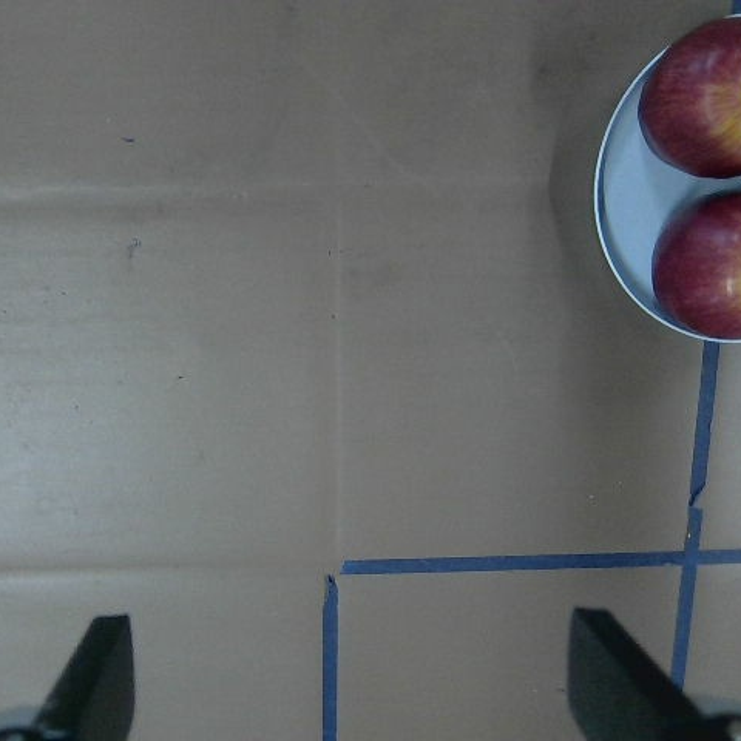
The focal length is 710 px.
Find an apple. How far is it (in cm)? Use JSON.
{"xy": [720, 247], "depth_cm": 36.8}
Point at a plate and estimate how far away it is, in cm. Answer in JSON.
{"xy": [638, 189], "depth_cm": 41.6}
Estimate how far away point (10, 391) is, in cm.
43.4
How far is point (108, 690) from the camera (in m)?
0.128
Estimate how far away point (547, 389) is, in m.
0.444
